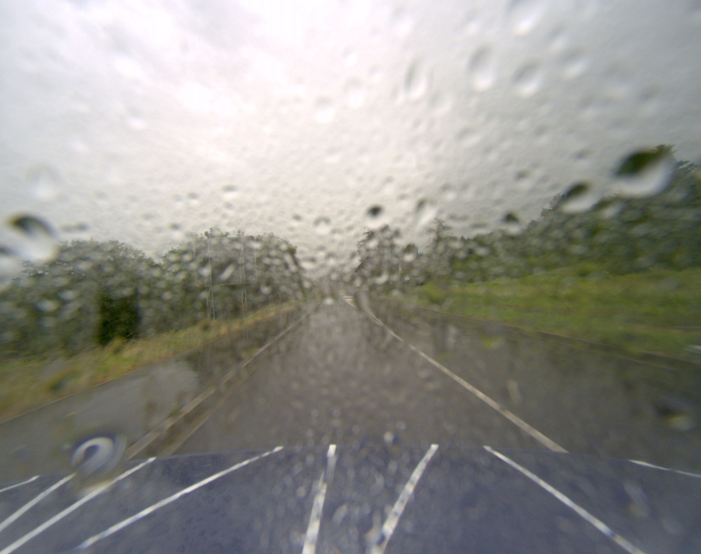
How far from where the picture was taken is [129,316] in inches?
972

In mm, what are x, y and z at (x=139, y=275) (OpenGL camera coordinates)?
(-18727, 89, -25443)

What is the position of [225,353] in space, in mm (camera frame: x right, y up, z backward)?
(-3279, -1991, -7527)

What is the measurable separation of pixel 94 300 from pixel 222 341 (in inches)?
811

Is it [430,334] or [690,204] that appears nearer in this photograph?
[430,334]

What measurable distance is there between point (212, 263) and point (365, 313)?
950 cm

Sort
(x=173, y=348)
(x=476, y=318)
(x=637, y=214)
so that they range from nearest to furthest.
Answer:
(x=173, y=348), (x=476, y=318), (x=637, y=214)

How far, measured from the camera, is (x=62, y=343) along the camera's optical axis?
74.0 feet

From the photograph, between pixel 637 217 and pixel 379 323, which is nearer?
pixel 379 323

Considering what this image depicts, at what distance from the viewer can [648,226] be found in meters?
43.0

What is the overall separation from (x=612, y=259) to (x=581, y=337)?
5272 centimetres

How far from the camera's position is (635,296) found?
1249 cm

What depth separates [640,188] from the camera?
151ft

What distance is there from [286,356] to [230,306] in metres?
34.9

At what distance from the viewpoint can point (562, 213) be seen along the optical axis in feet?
266

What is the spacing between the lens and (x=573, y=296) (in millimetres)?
15625

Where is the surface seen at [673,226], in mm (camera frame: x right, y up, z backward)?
(41440, 6334, -42091)

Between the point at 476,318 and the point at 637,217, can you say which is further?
the point at 637,217

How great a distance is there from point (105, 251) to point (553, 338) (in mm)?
32229

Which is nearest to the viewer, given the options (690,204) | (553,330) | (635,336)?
(635,336)

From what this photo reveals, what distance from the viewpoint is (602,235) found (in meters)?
54.0

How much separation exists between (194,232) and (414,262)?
5548cm

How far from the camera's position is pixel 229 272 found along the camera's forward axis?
56.4 feet
